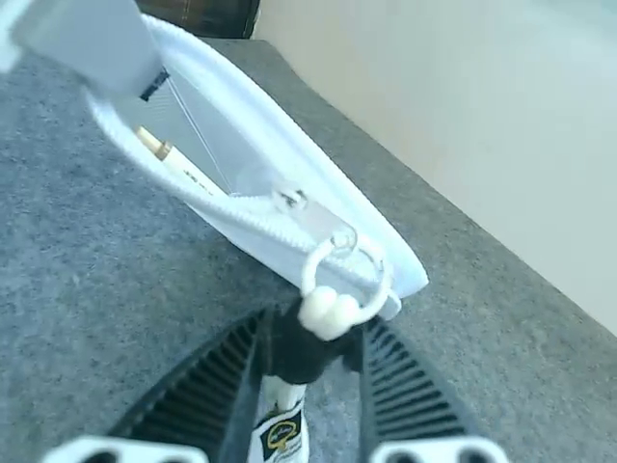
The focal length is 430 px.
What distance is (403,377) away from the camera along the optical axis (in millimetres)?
95

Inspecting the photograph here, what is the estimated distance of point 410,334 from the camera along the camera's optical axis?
12.52 inches

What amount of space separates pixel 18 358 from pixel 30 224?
10.0cm

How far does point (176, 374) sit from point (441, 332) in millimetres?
271

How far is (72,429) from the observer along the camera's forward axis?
0.655 feet

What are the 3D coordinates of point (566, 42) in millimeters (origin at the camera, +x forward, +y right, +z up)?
(386, 218, 168)

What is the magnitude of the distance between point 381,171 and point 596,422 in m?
0.308

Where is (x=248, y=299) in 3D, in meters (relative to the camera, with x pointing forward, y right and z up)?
(0.291, -0.048, -0.045)

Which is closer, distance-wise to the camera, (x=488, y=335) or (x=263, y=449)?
(x=263, y=449)

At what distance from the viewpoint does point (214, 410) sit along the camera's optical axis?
8.6cm

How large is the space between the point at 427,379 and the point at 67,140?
1.192ft

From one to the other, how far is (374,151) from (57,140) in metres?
0.332

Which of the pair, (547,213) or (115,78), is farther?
(547,213)

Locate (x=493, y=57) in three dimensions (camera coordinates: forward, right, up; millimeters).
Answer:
(435, 172, 174)

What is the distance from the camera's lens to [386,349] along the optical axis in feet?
0.342

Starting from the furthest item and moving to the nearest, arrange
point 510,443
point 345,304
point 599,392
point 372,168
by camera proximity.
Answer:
point 372,168
point 599,392
point 510,443
point 345,304

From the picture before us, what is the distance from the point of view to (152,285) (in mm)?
275

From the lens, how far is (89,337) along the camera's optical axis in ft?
0.773

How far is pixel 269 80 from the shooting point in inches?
23.16

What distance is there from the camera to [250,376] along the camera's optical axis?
3.98 inches

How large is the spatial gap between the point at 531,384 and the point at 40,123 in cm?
43.7

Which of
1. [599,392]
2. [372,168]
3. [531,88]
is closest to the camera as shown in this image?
[599,392]

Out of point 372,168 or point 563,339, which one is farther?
point 372,168
